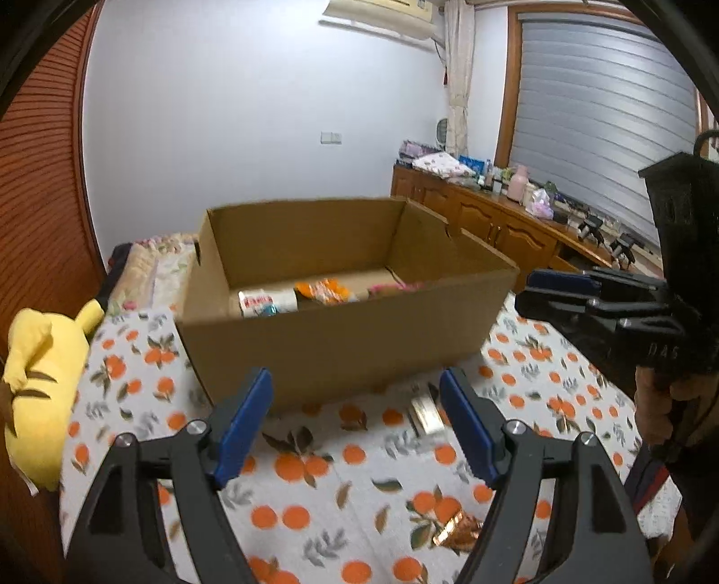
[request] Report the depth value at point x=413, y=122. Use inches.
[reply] Roughly 79.4 inches.
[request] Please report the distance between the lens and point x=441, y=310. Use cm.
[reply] Roughly 22.7 centimeters.
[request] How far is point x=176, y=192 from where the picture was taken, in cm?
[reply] Roughly 156.1 centimeters.
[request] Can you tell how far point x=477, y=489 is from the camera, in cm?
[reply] Roughly 17.8 centimeters.
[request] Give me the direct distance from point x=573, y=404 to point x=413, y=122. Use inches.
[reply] Roughly 95.8 inches.
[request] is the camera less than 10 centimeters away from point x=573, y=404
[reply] No.
